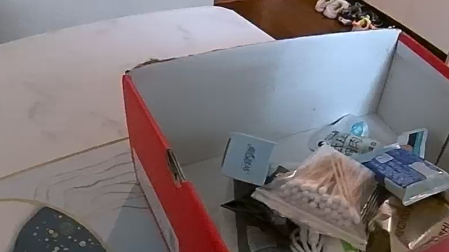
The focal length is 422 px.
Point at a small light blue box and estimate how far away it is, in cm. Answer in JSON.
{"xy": [249, 159], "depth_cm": 29.0}
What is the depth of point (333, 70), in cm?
39.3
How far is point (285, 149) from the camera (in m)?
0.417
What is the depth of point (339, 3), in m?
2.362
